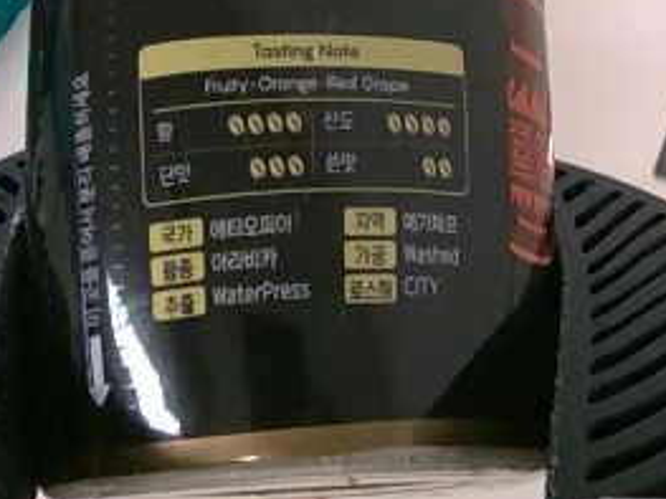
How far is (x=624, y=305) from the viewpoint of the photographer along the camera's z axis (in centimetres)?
9.4

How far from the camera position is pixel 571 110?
0.34 metres

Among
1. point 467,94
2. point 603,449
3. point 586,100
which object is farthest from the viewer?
point 586,100

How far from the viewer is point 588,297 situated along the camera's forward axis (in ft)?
0.31

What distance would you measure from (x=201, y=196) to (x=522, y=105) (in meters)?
0.04

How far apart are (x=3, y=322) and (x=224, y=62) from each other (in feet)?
0.11

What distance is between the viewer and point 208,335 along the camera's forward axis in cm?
9.2

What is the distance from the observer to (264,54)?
9.4 cm

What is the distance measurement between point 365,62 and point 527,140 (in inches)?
0.80

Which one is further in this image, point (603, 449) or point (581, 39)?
point (581, 39)

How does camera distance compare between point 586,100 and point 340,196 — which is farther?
point 586,100

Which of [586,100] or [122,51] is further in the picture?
[586,100]

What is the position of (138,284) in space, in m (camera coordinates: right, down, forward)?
(-0.018, 0.003, 0.094)

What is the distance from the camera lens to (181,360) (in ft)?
0.30

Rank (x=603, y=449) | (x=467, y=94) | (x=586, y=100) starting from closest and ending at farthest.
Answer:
(x=603, y=449), (x=467, y=94), (x=586, y=100)

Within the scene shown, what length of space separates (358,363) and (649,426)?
0.086 feet

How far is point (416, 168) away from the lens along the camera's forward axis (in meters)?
0.10

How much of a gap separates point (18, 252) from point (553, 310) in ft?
0.18

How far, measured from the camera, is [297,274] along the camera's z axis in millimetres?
92

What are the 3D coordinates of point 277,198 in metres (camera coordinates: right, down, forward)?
(-0.005, -0.005, 0.092)

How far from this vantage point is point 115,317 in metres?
0.10

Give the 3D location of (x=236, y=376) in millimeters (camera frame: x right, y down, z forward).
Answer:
(-9, 11, 91)
